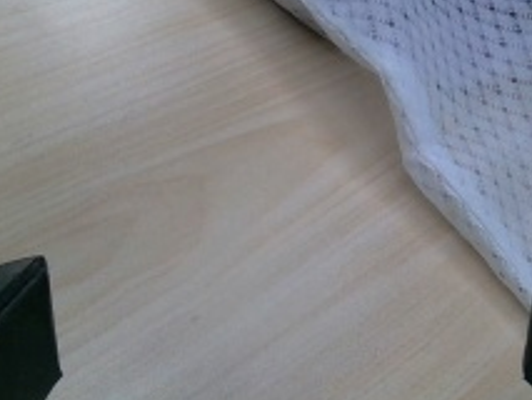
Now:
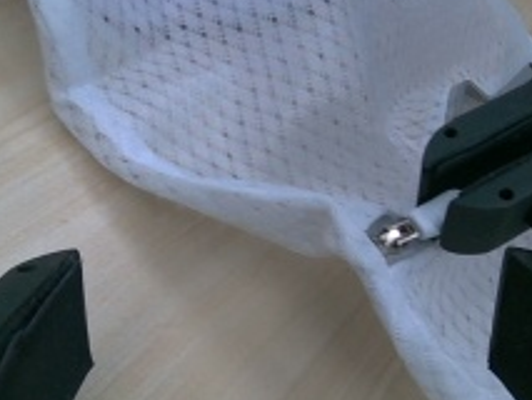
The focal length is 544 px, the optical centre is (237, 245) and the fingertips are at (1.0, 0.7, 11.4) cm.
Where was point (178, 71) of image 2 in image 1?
[509, 127]
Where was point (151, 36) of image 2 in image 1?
[481, 94]
